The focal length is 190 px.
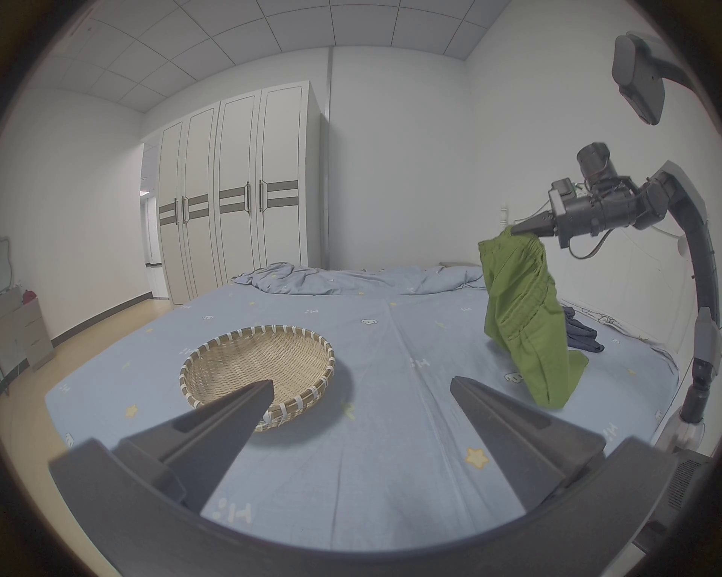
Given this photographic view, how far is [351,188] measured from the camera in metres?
1.72

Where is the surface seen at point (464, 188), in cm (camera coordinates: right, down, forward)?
(104.3, -102.4, 171.4)

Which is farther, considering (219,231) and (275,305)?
(219,231)

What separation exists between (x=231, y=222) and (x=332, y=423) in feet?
5.23

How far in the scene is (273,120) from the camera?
1.09 metres

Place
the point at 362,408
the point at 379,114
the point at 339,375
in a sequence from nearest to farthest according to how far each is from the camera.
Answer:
the point at 362,408, the point at 339,375, the point at 379,114

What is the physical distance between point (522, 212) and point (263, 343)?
1.65m

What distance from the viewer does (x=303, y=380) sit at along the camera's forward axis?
364mm

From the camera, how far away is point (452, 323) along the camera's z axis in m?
0.62

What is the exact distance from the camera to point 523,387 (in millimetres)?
309

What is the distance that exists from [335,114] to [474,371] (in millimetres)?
2255

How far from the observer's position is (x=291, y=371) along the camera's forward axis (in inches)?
15.35

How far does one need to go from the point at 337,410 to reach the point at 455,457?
20.1cm

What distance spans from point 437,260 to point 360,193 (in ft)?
3.33

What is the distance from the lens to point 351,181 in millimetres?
1705

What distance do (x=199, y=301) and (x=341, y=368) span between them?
2.768 ft

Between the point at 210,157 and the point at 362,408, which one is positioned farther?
the point at 210,157

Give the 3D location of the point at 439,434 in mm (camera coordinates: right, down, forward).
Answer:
(120, 228, 246)

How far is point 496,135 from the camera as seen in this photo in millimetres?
1201

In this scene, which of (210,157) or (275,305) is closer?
(275,305)

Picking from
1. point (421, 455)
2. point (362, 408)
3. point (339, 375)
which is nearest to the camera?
point (421, 455)

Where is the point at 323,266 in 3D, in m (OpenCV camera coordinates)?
(-0.389, -0.222, 1.912)

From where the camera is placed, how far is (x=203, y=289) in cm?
145.2
